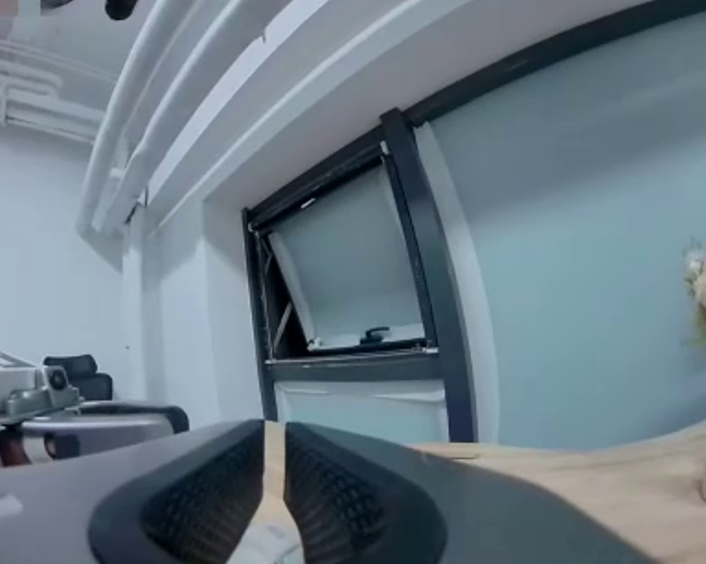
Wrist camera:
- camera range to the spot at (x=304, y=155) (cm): 113.7
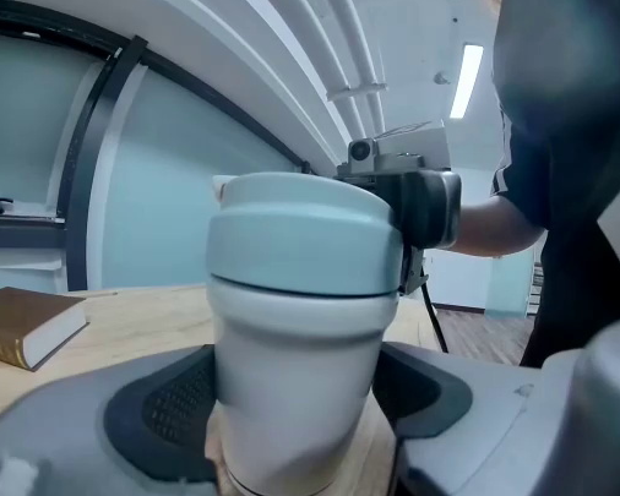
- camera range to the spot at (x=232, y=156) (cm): 112.4
